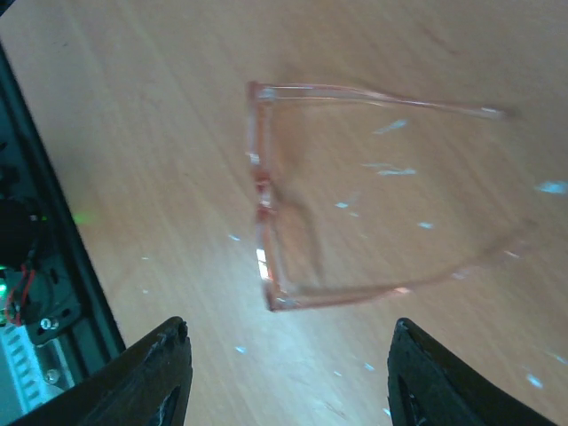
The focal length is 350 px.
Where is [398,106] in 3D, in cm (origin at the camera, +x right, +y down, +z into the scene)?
(7.5, -6.8, 22.5)

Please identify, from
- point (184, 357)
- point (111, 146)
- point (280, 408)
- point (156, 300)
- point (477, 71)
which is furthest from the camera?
point (111, 146)

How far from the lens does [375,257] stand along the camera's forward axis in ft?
0.736

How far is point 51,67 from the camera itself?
338mm

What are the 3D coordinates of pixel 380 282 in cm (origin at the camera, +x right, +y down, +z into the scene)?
(6.2, 4.6, 22.2)

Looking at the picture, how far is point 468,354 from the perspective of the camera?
203mm

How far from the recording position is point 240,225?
258 mm

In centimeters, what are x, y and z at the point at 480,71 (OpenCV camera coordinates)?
(12.0, -8.5, 20.9)

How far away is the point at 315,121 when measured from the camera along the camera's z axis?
244 millimetres

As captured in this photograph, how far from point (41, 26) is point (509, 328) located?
1.562ft

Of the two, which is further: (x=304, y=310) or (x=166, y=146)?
(x=166, y=146)

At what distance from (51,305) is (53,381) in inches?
2.66

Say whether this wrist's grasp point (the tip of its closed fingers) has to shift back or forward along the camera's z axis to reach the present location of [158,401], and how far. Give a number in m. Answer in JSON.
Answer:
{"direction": "back", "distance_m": 0.018}

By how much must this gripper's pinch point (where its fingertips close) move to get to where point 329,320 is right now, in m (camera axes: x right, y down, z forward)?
(0.029, 0.041, 0.137)

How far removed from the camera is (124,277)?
292 millimetres

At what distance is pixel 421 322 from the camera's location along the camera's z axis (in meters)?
0.213

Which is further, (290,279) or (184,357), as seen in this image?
(290,279)

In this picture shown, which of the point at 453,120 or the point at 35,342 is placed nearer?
the point at 453,120

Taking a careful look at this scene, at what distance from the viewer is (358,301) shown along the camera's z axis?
0.743ft

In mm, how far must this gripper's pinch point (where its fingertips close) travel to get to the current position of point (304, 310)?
148

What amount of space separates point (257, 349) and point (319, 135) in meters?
0.158

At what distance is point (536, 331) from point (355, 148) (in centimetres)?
15.0

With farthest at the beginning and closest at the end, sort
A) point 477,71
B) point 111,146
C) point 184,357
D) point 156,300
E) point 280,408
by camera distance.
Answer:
point 111,146 → point 156,300 → point 280,408 → point 477,71 → point 184,357

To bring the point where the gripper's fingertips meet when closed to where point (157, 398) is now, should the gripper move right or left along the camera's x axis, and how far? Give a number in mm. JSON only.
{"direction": "left", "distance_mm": 29}

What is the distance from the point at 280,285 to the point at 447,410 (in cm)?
18.6

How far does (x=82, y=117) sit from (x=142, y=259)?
149 mm

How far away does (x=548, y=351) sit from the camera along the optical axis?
0.625 ft
